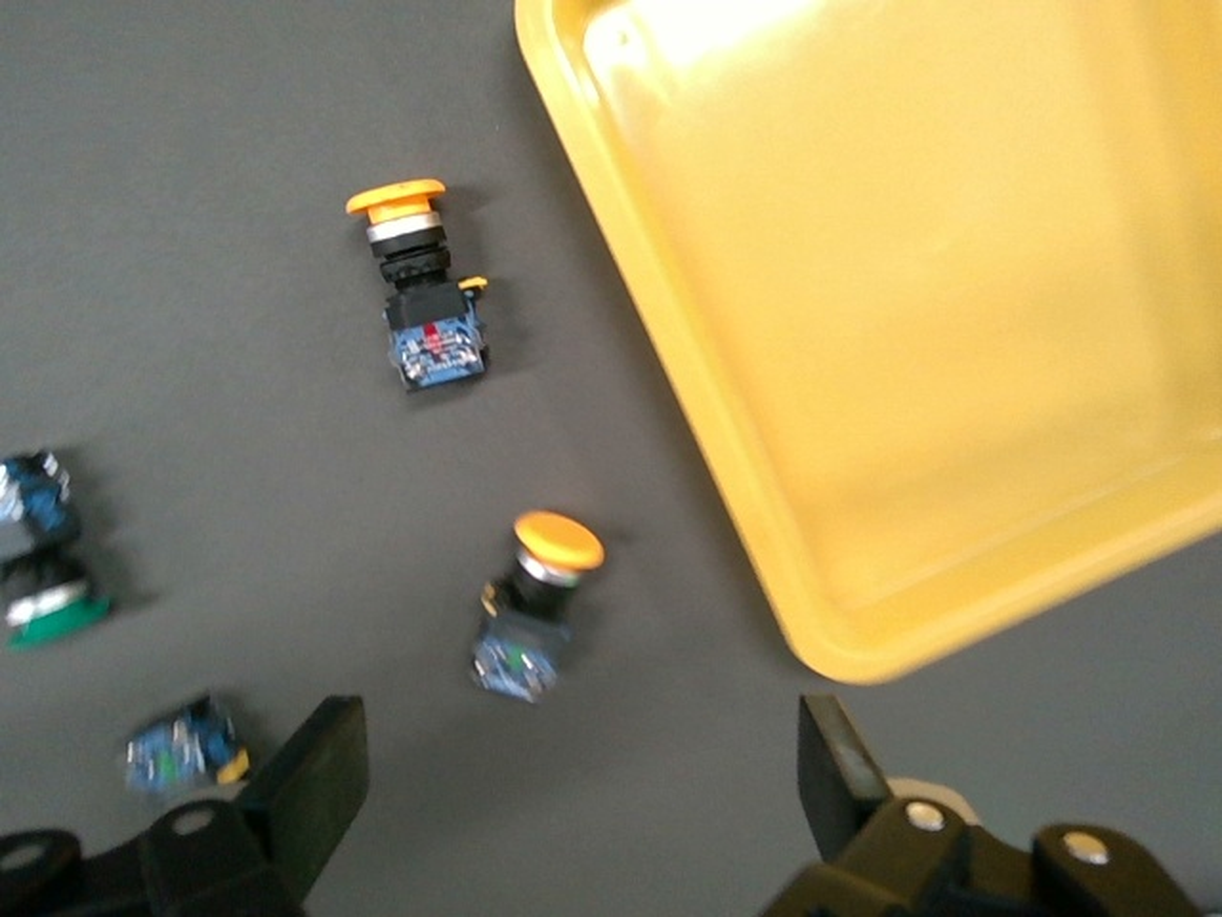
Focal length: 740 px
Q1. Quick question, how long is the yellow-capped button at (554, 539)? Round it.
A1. 4cm

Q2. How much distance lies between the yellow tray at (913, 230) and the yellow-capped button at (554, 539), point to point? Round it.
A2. 20cm

